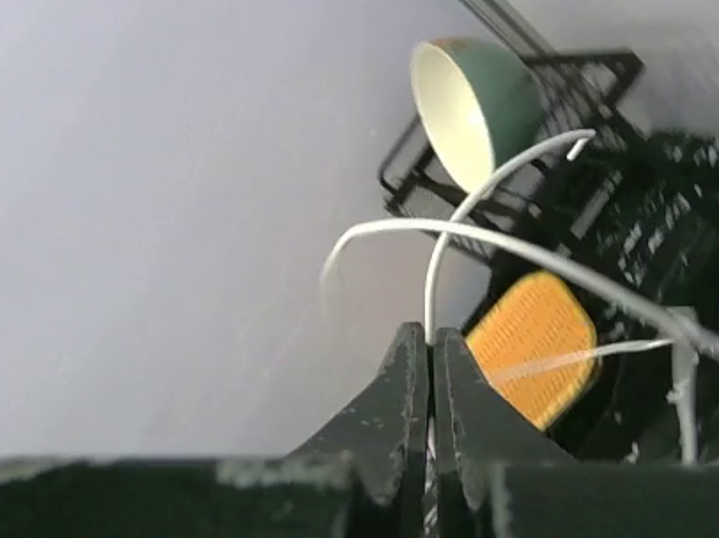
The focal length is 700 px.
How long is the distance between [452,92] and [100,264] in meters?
0.40

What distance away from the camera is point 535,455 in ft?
0.26

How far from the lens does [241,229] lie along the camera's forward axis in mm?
769

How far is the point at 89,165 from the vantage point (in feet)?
2.33

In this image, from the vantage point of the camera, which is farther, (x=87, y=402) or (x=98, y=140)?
(x=87, y=402)

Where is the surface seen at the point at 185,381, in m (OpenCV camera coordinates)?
(-0.192, 0.125, 0.803)

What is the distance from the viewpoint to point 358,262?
81.7 centimetres

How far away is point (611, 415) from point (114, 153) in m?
0.54

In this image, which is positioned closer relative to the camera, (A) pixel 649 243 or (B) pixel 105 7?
(B) pixel 105 7

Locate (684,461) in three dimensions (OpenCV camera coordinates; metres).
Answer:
(0.280, 0.166, 0.575)

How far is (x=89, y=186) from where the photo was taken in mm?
716

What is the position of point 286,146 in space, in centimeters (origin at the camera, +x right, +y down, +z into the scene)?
(-7.7, -13.3, 75.5)

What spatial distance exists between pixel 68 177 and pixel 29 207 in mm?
46

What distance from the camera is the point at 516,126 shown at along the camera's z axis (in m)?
0.60

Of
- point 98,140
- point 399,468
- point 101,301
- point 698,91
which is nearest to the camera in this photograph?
point 399,468

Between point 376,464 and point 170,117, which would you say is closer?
point 376,464

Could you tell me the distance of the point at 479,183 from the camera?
637 millimetres

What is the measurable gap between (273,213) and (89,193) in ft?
0.60

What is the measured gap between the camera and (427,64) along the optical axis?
64.9 cm

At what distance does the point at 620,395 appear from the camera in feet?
1.91

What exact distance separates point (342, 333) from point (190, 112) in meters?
0.30

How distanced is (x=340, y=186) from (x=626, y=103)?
0.35 metres

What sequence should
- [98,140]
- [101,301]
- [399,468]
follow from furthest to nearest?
[101,301], [98,140], [399,468]
